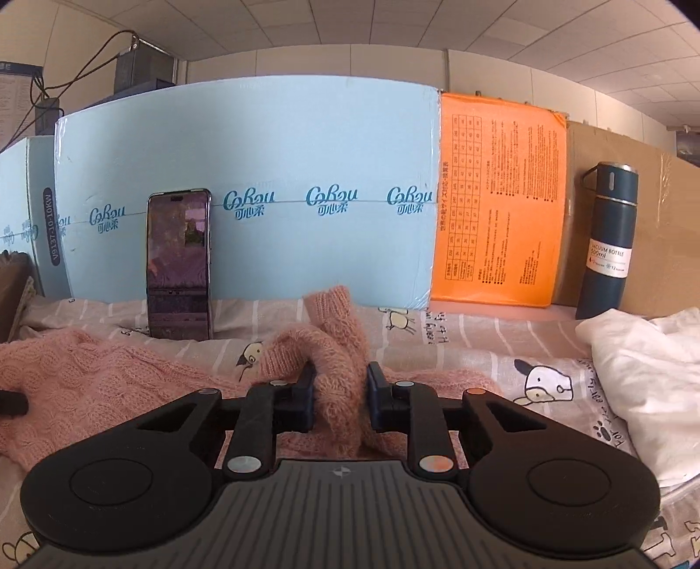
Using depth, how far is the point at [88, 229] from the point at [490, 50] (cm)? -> Estimated: 438.4 centimetres.
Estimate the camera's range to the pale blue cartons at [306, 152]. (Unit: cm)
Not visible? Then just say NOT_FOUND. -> I'd estimate 31.8 centimetres.
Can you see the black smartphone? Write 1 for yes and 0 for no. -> 1
